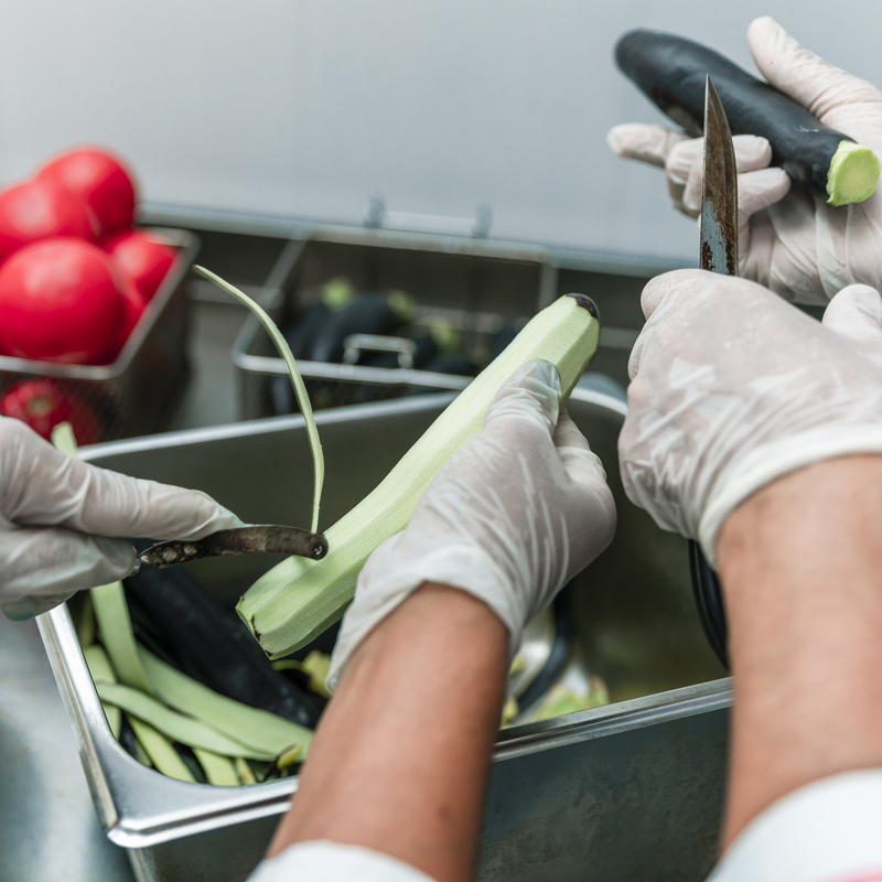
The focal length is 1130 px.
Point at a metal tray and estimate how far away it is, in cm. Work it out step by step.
Pixel: (409, 269)
Edges: (233, 351), (548, 260)
Size in the image = √((548 - 233)² + (351 - 260)²) = 328 px
Actual size ≈ 26.1 cm
Distance from the camera = focal length · actual size / size in the image = 1130 · 26.1 / 328 = 89.9 cm
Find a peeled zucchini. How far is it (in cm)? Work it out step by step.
Pixel: (398, 496)
Edges: (259, 642), (590, 301)
Size in the image = √((590 - 259)² + (642 - 301)²) = 475 px
Actual size ≈ 21.5 cm
Distance from the camera = focal length · actual size / size in the image = 1130 · 21.5 / 475 = 51.1 cm
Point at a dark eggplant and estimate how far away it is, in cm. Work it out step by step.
Pixel: (213, 645)
Edges: (133, 544), (314, 727)
Size in the image = √((314 - 133)² + (727 - 544)²) = 257 px
Actual size ≈ 13.6 cm
Distance from the camera = focal length · actual size / size in the image = 1130 · 13.6 / 257 = 59.8 cm
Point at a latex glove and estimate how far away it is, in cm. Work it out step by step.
Pixel: (496, 516)
Edges: (329, 681), (580, 432)
Size in the image = √((580 - 329)² + (681 - 432)²) = 354 px
Actual size ≈ 14.0 cm
Distance from the camera = focal length · actual size / size in the image = 1130 · 14.0 / 354 = 44.7 cm
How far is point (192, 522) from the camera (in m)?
0.498
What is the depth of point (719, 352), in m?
0.439
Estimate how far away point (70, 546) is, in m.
0.487
